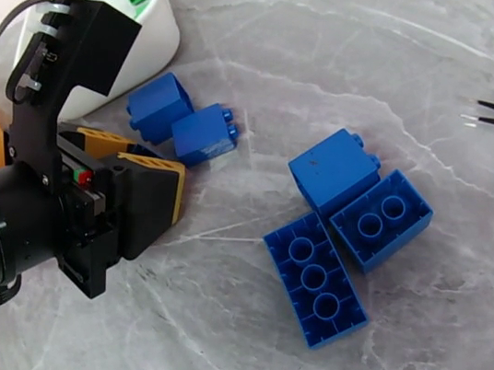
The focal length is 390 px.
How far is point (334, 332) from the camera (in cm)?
17.8
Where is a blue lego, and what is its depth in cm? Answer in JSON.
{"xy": [335, 171], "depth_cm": 19.1}
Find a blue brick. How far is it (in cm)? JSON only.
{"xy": [315, 278], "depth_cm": 19.2}
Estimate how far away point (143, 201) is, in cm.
20.7
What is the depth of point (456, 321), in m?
0.167
